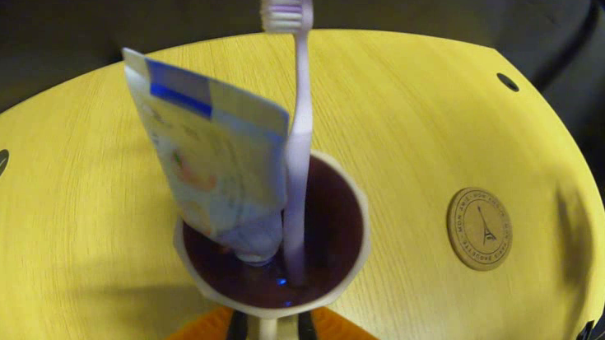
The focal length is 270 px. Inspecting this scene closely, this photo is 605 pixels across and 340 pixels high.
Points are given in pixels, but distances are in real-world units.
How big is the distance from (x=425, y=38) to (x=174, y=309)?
529 mm

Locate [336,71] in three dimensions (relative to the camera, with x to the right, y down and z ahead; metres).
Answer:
(0.041, -0.129, 0.283)

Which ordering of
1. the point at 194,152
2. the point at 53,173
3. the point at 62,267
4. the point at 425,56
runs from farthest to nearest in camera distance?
the point at 425,56, the point at 53,173, the point at 62,267, the point at 194,152

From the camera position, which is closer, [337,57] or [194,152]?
[194,152]

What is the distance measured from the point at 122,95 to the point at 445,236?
363 mm

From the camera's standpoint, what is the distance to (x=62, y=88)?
0.231 m

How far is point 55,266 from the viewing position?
135 millimetres

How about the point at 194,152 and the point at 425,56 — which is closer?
the point at 194,152

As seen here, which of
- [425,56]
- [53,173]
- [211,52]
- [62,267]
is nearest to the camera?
[62,267]

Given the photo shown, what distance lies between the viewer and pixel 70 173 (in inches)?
7.12

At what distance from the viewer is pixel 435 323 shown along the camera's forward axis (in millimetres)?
156

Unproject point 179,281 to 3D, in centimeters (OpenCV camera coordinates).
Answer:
(-8.4, 8.8, 15.3)

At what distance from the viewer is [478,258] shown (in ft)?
0.608

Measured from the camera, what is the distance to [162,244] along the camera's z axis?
165mm

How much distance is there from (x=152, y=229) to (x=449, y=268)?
0.239 meters

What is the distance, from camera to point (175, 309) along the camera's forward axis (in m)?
0.143

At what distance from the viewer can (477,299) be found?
0.546 feet

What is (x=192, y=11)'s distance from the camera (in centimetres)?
22.1

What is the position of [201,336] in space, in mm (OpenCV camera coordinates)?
(-42, 82, 87)

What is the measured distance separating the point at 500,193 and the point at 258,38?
356mm

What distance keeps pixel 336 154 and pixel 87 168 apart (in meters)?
0.231

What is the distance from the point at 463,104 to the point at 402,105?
107 mm

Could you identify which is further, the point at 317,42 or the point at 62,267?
the point at 317,42
